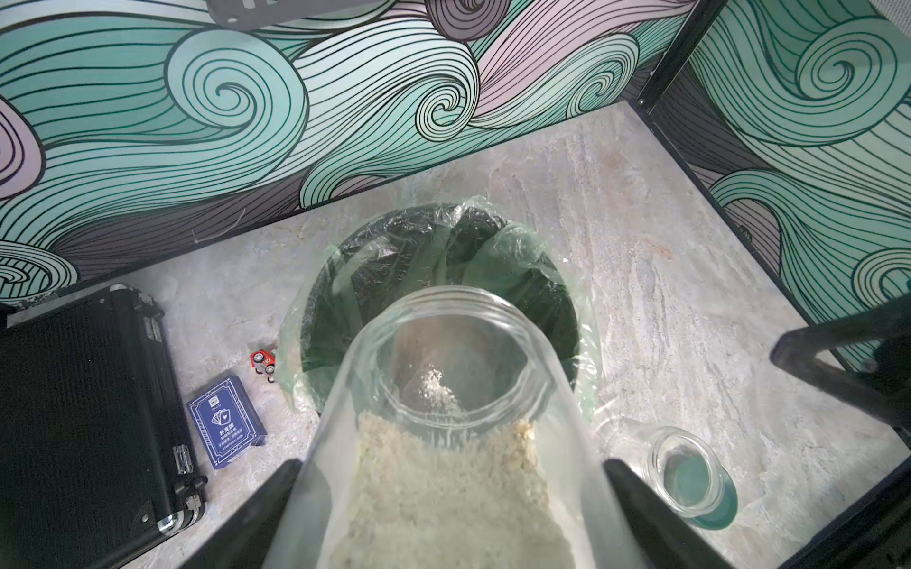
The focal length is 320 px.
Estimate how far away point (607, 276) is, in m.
0.524
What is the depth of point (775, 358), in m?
0.148
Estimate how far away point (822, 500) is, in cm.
42.9
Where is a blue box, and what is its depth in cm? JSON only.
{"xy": [229, 425], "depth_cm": 40.2}
